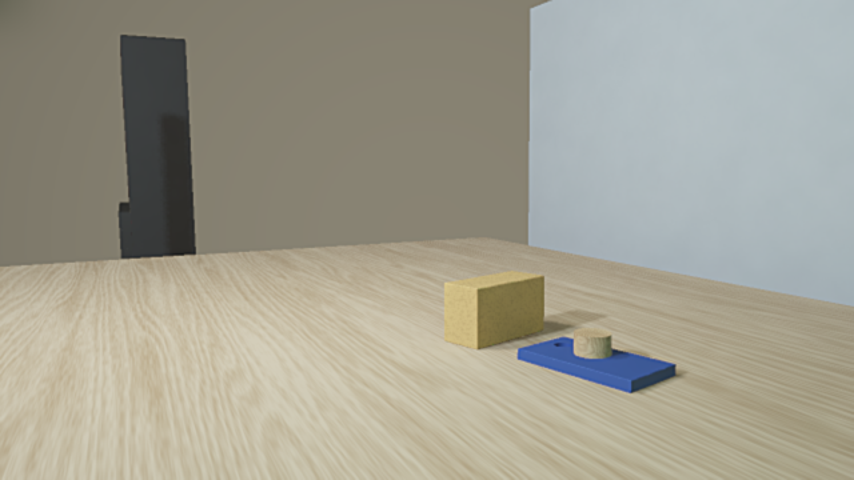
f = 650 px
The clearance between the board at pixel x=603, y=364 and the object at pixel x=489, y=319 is 4.0 cm.
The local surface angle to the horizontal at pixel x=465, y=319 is 90°.
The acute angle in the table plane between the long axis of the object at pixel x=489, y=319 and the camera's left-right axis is 43°.
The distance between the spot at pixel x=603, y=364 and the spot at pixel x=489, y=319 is 11.2 cm.
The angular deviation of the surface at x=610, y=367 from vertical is 89°.
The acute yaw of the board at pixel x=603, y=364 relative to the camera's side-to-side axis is 51°.
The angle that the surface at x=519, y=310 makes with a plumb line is 0°.
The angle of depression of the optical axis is 6°.
